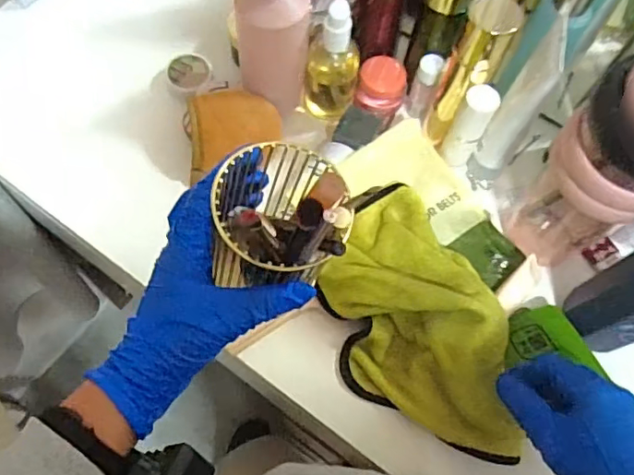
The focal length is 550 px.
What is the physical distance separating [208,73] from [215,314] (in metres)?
0.334

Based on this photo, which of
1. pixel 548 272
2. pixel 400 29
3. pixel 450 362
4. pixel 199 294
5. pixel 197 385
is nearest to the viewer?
pixel 199 294

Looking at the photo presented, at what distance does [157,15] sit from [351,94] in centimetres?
24.0

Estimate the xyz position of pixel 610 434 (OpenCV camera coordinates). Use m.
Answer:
(0.184, 0.124, 0.341)

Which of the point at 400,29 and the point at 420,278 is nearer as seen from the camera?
the point at 420,278

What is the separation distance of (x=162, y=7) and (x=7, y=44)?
16.5 centimetres

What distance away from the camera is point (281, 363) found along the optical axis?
47.9 centimetres

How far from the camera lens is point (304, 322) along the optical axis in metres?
0.488

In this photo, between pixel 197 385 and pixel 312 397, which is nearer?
pixel 312 397

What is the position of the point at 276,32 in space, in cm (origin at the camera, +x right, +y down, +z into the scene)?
(-3.4, -17.1, 46.6)

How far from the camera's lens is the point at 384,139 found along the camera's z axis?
21.25 inches

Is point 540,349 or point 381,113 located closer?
point 540,349

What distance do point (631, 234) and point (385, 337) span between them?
0.838 ft

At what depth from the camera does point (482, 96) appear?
47.4 cm

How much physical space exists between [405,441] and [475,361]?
0.298 feet

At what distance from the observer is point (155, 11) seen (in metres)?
0.614

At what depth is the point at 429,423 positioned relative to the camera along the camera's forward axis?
0.446 meters

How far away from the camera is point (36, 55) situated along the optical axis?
1.895ft

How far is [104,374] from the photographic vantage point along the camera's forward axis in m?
0.309

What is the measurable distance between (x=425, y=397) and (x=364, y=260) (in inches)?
4.94

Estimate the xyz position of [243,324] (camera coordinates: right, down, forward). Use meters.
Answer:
(-0.043, 0.050, 0.317)

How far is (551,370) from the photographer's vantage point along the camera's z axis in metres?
0.380

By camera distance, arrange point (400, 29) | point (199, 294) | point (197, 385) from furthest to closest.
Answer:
point (197, 385)
point (400, 29)
point (199, 294)
